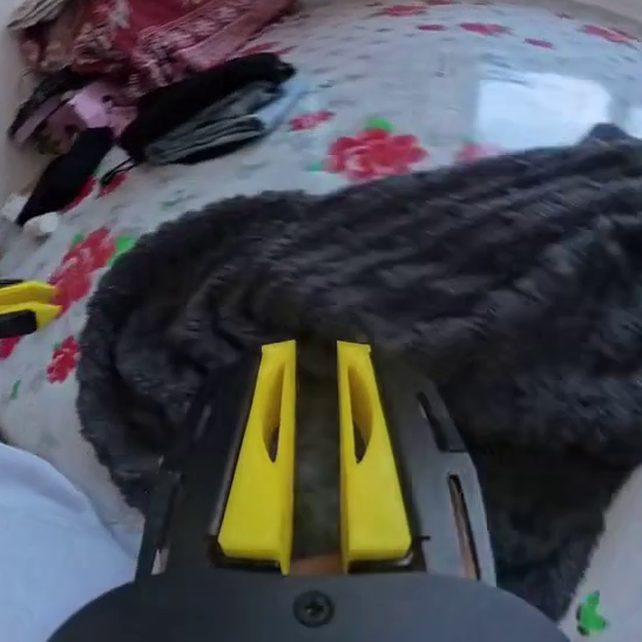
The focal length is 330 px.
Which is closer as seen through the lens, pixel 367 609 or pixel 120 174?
pixel 367 609

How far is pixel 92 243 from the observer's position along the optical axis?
51.7cm

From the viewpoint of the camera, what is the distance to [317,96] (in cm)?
57.8

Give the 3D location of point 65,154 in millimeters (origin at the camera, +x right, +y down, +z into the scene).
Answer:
(-724, -505, 721)

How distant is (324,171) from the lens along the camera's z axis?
17.02 inches

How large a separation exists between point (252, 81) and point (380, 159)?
297 mm

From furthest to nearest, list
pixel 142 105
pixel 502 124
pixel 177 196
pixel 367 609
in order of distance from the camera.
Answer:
pixel 142 105
pixel 177 196
pixel 502 124
pixel 367 609

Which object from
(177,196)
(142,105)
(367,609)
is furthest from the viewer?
(142,105)

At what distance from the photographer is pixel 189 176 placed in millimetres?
530

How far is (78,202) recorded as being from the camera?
65.8cm

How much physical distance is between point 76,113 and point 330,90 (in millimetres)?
743

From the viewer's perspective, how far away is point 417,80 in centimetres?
53.5

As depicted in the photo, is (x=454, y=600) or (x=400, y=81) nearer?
(x=454, y=600)

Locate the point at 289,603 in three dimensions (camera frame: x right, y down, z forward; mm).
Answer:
(-5, 45, 41)

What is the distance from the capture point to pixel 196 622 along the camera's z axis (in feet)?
0.120

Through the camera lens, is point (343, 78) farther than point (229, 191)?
Yes

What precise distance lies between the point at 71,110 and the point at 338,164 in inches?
35.03

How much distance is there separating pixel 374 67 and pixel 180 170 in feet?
1.535

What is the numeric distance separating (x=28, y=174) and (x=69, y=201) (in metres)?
0.480

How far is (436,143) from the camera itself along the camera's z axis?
41.3 centimetres

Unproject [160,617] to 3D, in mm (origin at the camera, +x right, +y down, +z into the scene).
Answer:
(-26, 48, 36)

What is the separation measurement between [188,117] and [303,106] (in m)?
0.217

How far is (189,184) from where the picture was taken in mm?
515
